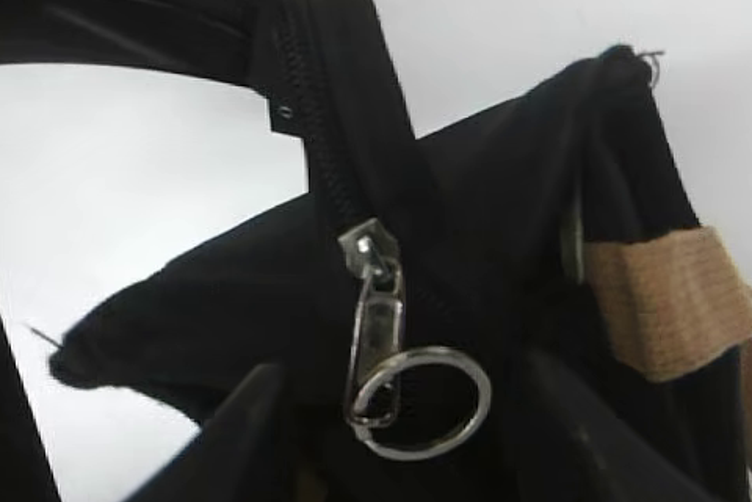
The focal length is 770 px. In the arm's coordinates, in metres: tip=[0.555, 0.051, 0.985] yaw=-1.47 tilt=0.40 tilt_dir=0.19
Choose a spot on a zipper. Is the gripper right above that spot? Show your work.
Zipper: pixel (384, 349)
Where the gripper would land: (413, 396)
Error right in the picture ≈ -0.005 m
Error up in the picture ≈ 0.010 m
Picture right, in the arm's axes = (cos(yaw), sin(yaw)) = (cos(-1.47), sin(-1.47)) = (0.101, -0.995)
Picture up, in the arm's axes = (-sin(yaw), cos(yaw)) = (0.995, 0.101)
Move = error right × picture right + error up × picture up = -0.005 × (0.101, -0.995) + 0.010 × (0.995, 0.101) = (0.009, 0.006) m
New position = tip + move = (0.555, 0.051) + (0.009, 0.006) = (0.564, 0.057) m
Length of the move = √(0.009² + 0.006²) = 0.011 m
Lined up (within 0.02 m)? 0.011 < 0.02, so yes
